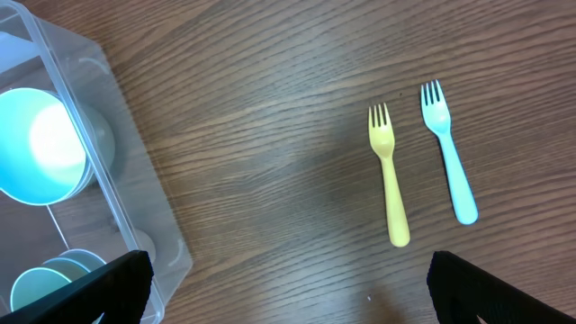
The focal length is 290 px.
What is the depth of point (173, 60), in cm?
33.2
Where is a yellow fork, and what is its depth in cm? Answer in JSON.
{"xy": [381, 131], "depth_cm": 30.9}
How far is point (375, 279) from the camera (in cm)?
34.2
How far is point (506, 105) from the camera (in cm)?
29.8
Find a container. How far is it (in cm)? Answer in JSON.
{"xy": [52, 61], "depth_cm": 24.4}
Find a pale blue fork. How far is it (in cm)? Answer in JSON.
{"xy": [435, 106], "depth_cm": 29.8}
